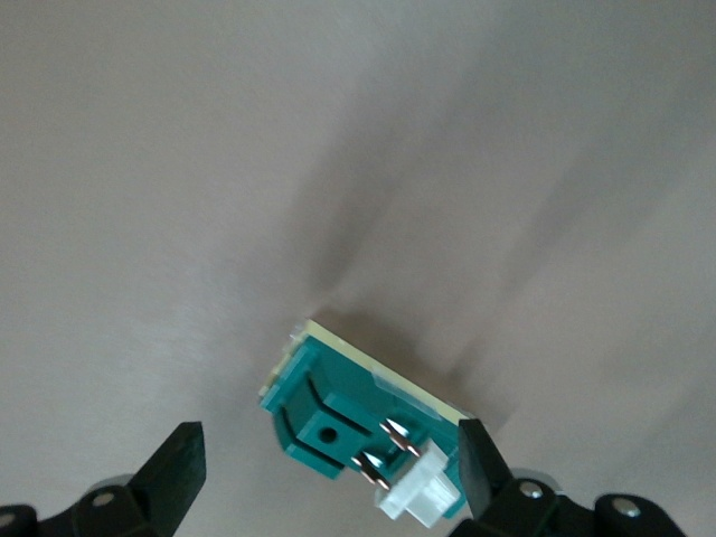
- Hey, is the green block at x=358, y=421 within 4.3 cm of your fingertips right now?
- yes
